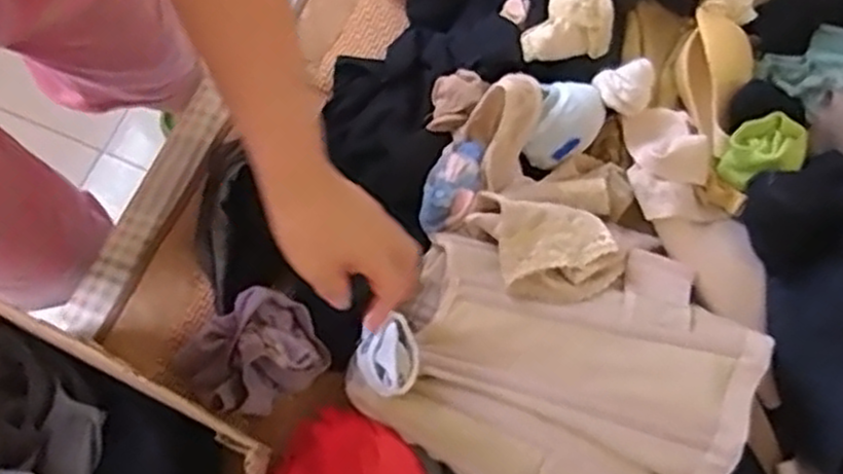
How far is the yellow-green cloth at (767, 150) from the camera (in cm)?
67.7
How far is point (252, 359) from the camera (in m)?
0.632
